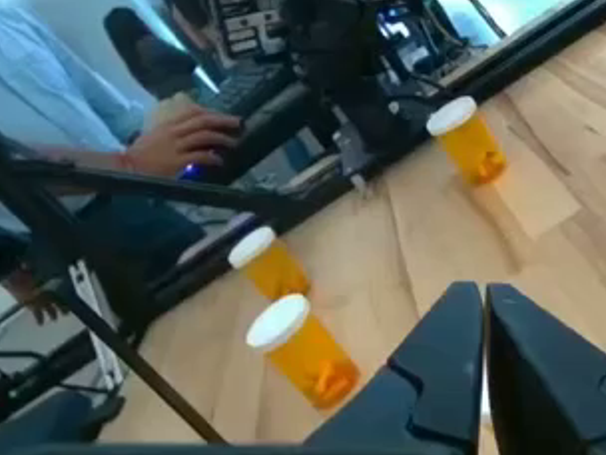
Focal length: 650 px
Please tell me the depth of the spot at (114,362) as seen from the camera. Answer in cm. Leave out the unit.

74.0

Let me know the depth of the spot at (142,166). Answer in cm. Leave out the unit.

80.1

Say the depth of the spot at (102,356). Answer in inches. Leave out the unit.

29.3

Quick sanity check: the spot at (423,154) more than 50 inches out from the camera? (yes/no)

No

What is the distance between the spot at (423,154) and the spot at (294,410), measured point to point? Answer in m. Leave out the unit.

0.336

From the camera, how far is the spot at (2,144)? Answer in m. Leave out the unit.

0.749

